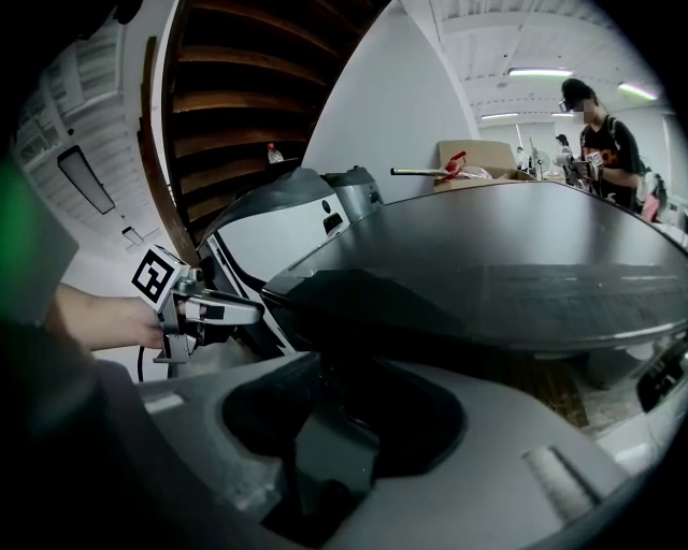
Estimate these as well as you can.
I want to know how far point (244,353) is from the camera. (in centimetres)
about 147.3 cm
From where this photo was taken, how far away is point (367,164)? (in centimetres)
about 132.9 cm
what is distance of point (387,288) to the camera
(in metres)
about 0.123 m
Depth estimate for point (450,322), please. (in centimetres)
about 8.3 cm
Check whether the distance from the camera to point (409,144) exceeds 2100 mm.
no
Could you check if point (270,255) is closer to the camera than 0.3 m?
no
